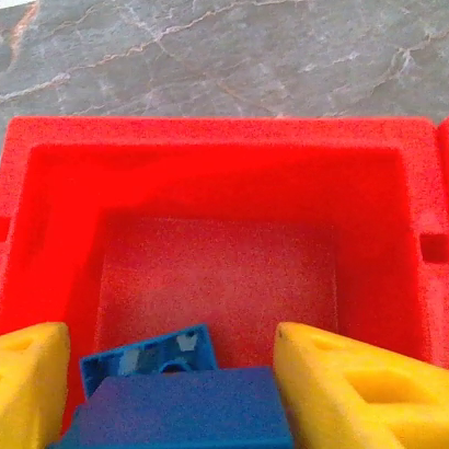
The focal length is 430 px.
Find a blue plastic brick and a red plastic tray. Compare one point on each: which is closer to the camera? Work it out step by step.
Blue plastic brick: at (183, 350), depth ≈ 15.2 cm
Red plastic tray: at (137, 229), depth ≈ 19.0 cm
Comparison: 15.2 < 19.0
Answer: blue plastic brick
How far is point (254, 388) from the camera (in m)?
0.090
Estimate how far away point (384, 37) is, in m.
0.209
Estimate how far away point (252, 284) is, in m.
0.175
